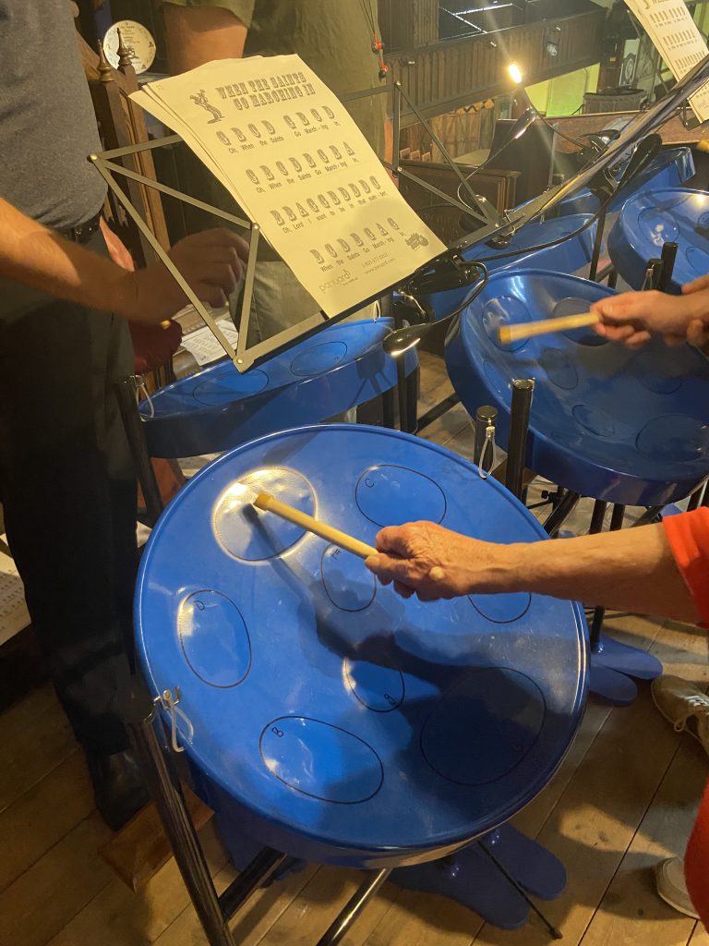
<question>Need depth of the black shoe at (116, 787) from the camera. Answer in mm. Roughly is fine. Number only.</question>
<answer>1632</answer>
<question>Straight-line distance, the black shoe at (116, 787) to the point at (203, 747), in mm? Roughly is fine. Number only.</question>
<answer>669</answer>
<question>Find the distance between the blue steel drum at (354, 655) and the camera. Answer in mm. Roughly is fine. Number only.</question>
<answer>1193</answer>
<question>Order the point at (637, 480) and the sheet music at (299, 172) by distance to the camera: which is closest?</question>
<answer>sheet music at (299, 172)</answer>
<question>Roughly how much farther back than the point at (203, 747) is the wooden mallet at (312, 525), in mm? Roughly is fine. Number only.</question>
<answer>161</answer>
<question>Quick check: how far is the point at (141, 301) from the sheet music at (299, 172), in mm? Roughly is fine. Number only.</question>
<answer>220</answer>
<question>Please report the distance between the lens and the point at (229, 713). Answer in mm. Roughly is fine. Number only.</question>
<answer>1083</answer>
